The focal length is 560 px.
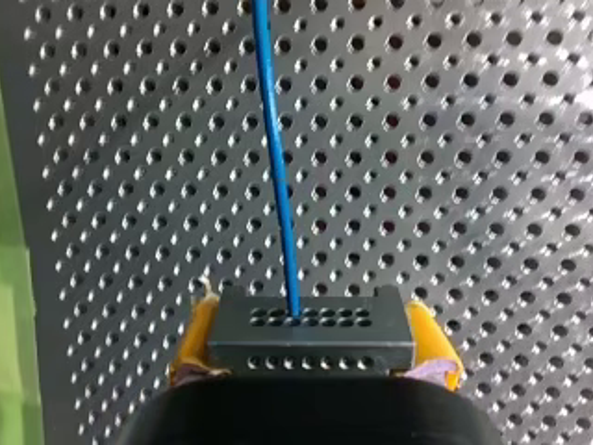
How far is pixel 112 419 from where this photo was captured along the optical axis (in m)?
0.391

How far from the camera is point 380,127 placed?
1.024 ft

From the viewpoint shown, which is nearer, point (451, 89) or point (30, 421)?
point (451, 89)

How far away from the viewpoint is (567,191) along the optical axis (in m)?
0.306

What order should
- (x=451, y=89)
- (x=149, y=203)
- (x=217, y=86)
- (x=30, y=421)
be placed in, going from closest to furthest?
(x=451, y=89)
(x=217, y=86)
(x=149, y=203)
(x=30, y=421)

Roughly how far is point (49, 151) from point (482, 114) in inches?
10.12

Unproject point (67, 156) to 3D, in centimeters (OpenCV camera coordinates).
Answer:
(-14.1, -4.1, 34.9)

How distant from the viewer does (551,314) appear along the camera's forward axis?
0.324 m

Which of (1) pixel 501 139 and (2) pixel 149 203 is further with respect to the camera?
(2) pixel 149 203

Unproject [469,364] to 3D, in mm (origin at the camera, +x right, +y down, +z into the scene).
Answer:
(106, 87, 340)

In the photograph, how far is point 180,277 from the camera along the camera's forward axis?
35.5 centimetres

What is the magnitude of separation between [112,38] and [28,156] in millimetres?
93

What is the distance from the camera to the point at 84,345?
37.9cm

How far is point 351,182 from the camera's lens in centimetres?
32.3

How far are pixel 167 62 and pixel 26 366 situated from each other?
234mm

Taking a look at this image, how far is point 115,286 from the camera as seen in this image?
1.195 ft

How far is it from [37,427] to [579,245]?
15.02 inches

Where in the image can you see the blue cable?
(275, 147)

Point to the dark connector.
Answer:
(310, 334)
